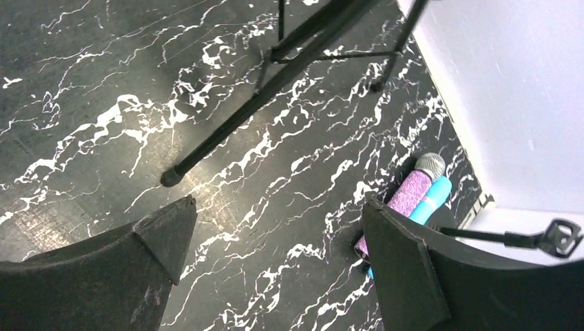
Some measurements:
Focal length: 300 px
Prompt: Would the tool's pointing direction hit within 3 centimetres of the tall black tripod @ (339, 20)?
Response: No.

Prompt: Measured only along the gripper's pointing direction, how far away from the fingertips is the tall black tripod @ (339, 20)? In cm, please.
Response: 14.3

